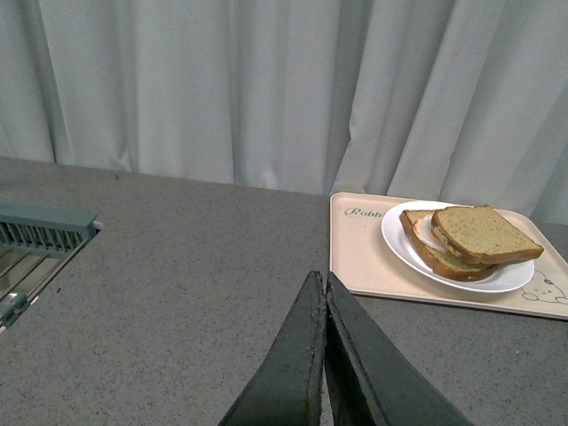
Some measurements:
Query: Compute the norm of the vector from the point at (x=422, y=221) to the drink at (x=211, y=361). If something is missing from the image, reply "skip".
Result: skip
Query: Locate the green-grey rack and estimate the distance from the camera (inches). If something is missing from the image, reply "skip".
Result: (x=35, y=240), 23.9 inches
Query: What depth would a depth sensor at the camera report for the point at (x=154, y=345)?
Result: From the look of it, the point at (x=154, y=345) is 15.6 inches from the camera.
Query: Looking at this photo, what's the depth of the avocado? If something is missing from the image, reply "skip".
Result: skip
